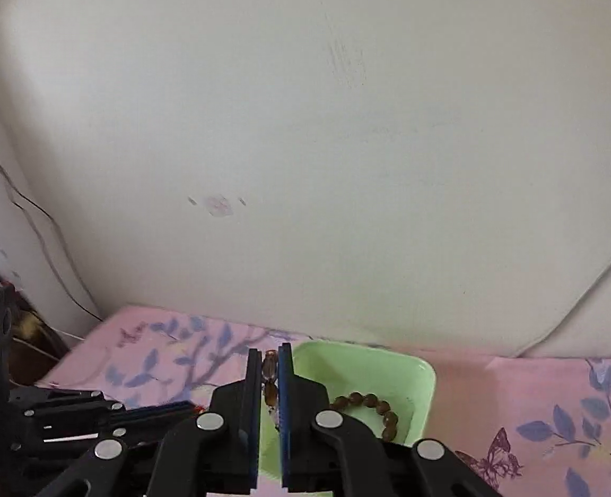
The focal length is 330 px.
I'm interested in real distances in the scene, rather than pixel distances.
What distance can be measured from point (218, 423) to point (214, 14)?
12.67 inches

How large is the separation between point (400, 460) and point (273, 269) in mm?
339

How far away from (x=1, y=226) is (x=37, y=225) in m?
0.10

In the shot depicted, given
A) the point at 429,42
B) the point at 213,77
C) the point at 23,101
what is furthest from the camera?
the point at 23,101

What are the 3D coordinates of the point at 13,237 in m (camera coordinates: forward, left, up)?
(0.528, 0.667, 0.045)

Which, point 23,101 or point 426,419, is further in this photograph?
point 23,101

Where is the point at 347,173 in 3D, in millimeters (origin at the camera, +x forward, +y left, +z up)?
(291, -39, 68)

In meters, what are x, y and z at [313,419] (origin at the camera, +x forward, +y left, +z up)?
(0.078, -0.003, -0.045)

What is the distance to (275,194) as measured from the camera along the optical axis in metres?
0.34

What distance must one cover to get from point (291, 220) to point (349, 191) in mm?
75

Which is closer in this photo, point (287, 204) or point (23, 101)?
point (287, 204)

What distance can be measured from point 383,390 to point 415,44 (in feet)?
1.12

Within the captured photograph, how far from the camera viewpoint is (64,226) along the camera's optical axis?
585 millimetres

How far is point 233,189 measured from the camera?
1.157 feet

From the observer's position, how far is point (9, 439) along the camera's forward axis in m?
0.10

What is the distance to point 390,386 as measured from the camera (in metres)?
0.34

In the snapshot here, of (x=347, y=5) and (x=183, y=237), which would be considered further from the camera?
(x=183, y=237)

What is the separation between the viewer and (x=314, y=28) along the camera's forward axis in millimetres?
224

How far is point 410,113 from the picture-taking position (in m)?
0.24

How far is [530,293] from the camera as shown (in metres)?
0.27

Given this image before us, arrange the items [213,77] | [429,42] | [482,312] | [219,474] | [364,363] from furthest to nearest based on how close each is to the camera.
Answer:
[364,363]
[482,312]
[213,77]
[429,42]
[219,474]

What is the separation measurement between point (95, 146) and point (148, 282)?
26.9cm

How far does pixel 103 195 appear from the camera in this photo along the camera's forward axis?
0.46 metres
